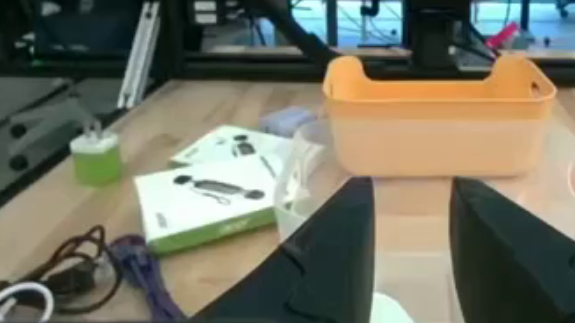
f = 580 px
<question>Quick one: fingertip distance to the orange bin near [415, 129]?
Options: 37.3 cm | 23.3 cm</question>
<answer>37.3 cm</answer>
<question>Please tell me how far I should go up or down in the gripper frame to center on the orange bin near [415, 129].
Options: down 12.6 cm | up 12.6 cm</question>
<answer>down 12.6 cm</answer>
